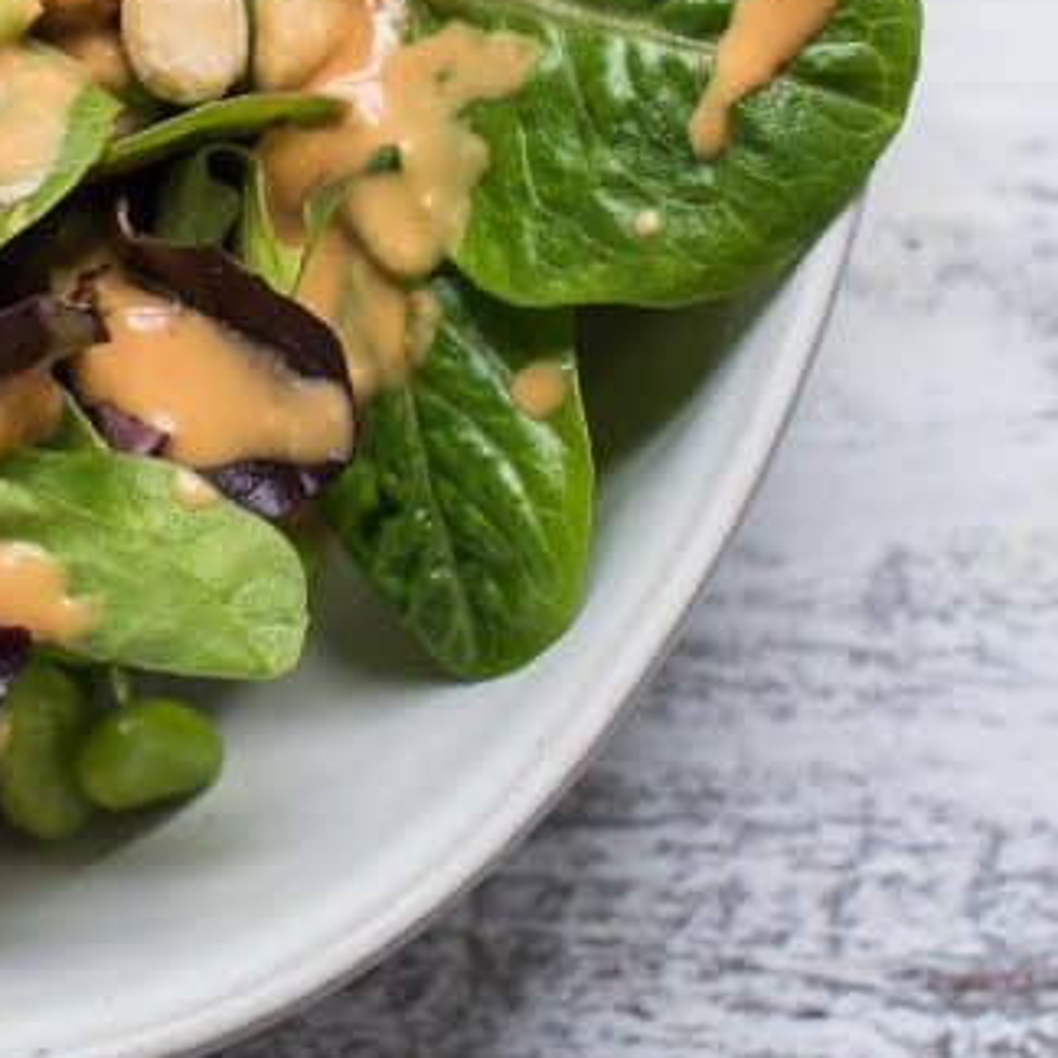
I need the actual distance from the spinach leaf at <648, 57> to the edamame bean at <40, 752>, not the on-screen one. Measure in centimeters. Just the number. 8.2
